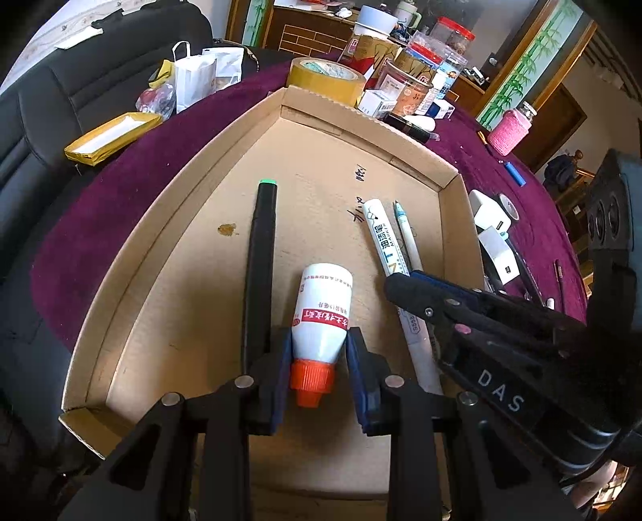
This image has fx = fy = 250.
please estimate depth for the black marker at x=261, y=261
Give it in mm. 137 mm
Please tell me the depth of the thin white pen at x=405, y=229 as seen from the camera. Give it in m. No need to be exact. 0.19 m
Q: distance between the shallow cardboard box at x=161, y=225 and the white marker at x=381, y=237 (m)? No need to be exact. 0.14 m
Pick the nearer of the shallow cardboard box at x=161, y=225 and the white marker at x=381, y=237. the shallow cardboard box
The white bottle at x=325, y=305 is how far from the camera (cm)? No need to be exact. 11 cm
